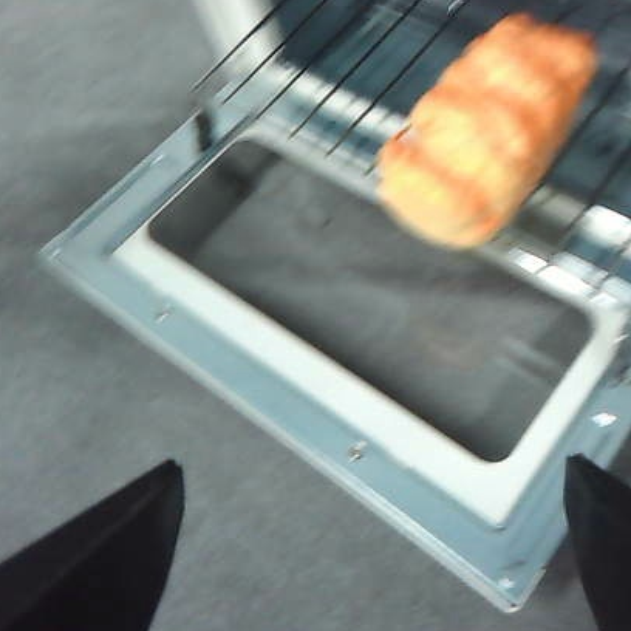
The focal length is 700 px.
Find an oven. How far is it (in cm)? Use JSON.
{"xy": [438, 378], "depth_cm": 34.5}
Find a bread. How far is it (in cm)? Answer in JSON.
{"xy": [481, 138], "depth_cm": 26.5}
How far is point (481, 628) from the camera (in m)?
0.29
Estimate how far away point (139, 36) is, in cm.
50.2
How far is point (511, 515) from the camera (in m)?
0.28
